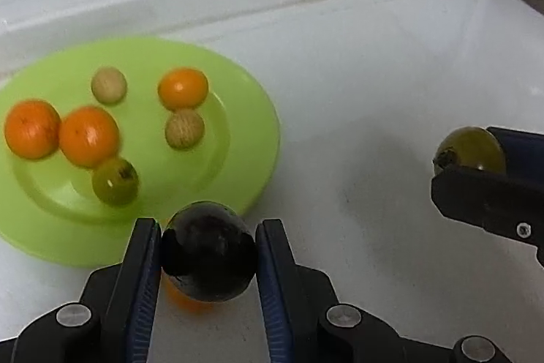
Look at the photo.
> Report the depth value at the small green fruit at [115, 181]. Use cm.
25.2
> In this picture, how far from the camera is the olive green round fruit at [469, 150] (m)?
0.139
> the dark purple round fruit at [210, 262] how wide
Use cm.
2.5
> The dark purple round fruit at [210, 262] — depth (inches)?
4.1
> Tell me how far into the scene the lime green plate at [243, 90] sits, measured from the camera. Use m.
0.330
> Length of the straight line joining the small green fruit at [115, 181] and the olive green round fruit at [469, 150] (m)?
0.186
